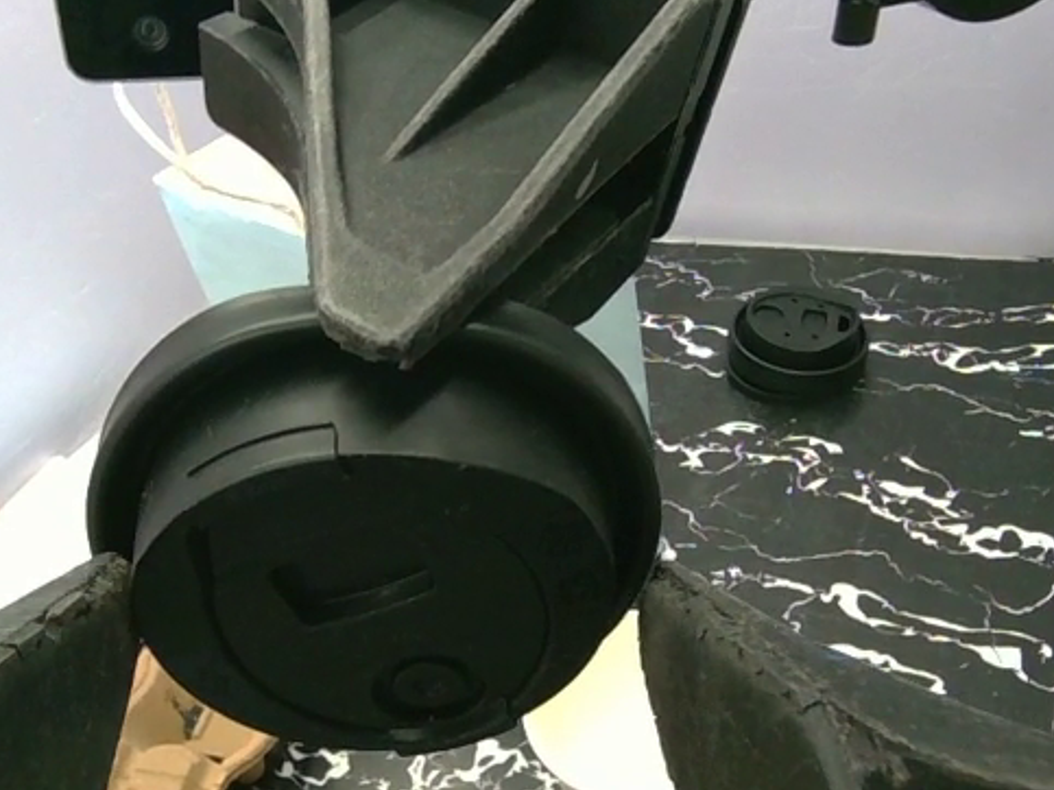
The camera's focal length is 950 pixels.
> Treating the image as a 2D array with row 0 at the bottom, is the black lid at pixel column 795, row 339 in a higher-numbered row than the white paper cup? Answer in JSON.
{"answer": "yes"}
> If the white paper cup were moved halfway toward the black lid, would it then be left of the black lid in the camera's view? Answer in JSON.
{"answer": "yes"}
> To reach the black lid starting at the white paper cup, which would be the wrong way to move in the image, left or right? Answer in JSON.
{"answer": "left"}
> Using screen coordinates where y increases downward, is the dy needed to move a cursor from the black lid to the white paper cup positive or negative? Answer in JSON.
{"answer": "positive"}
> Which wording, farther from or closer to, turns 'the black lid is ___ the lens than the white paper cup' into an incorrect statement? Answer in JSON.
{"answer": "closer to"}
> If a cord tied at the lens exactly reached the white paper cup, would it be too short for the black lid? Answer in JSON.
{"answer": "yes"}
